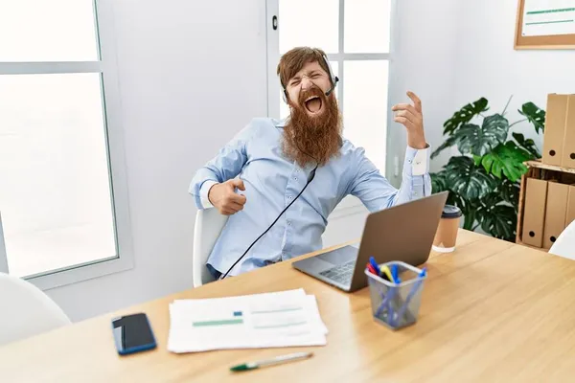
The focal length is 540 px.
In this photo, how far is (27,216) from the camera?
2.16 m

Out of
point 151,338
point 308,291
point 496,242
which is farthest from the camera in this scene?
point 496,242

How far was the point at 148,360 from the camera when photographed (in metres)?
0.96

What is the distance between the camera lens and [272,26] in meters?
2.63

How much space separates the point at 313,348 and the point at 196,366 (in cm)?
22

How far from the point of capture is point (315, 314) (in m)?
1.12

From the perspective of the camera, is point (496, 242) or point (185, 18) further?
point (185, 18)

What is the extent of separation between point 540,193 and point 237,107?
1589 millimetres

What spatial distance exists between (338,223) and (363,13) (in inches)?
47.9

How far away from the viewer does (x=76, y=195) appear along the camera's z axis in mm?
2270

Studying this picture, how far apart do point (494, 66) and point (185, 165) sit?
6.81 ft

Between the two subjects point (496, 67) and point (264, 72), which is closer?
point (264, 72)

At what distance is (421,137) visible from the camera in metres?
1.60

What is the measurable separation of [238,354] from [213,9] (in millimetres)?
1812

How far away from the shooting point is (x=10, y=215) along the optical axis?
2.11 metres

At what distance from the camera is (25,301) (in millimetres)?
1202

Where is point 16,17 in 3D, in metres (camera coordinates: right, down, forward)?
(-1.01, -0.65, 2.01)

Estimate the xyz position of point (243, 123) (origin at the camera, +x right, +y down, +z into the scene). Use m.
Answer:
(-0.21, -0.33, 2.61)

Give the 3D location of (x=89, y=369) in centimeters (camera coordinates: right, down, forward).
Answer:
(-34, 31, 94)

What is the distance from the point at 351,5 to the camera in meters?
3.03

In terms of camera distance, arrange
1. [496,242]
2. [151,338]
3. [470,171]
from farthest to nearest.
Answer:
1. [470,171]
2. [496,242]
3. [151,338]

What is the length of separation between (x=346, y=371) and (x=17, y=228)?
1.69m
